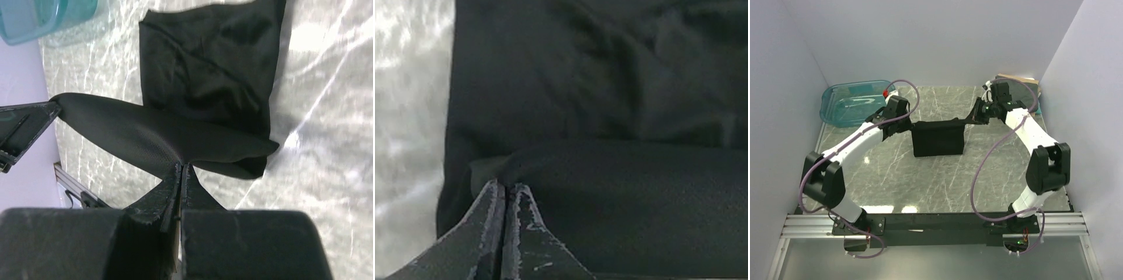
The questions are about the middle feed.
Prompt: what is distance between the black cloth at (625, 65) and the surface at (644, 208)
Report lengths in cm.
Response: About 15.5 cm, straight-line.

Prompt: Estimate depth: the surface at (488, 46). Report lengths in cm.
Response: It's about 28.2 cm away.

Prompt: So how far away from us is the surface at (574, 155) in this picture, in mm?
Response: Its depth is about 159 mm.

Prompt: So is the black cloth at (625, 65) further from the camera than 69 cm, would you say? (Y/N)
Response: N

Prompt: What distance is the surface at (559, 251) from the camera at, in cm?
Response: The camera is 9.4 cm from the surface at (559, 251).

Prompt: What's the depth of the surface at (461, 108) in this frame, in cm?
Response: It's about 28.1 cm away.

